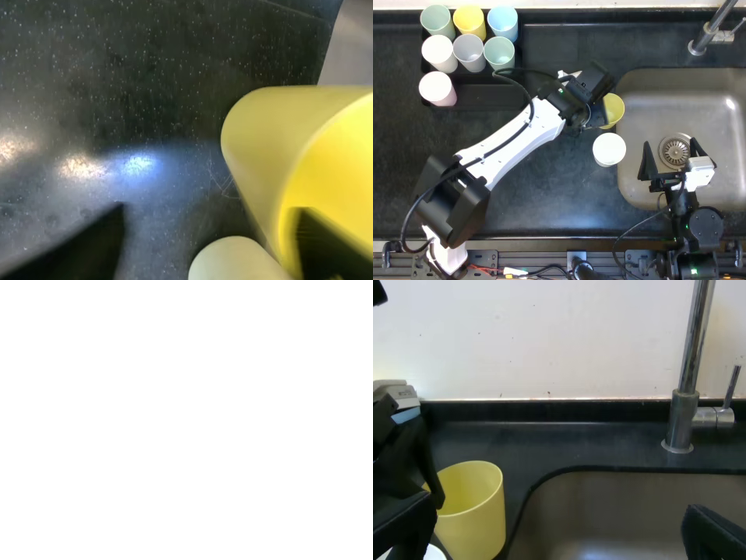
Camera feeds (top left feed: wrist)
Length of the straight line joining the surface at <188, 51> and the surface at <272, 32> (m)? Format: JSON
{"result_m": 0.051}

As seen in the photo, which lies farther from the camera: the surface at <55, 4> or the surface at <114, 177>? Format: JSON
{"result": "surface at <114, 177>"}

From this vantage point, how far off is the surface at <150, 92> (m)? Format: JSON
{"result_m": 0.141}

Is the surface at <272, 32> located more distant from the camera compared to the surface at <131, 13>? Format: JSON
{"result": true}

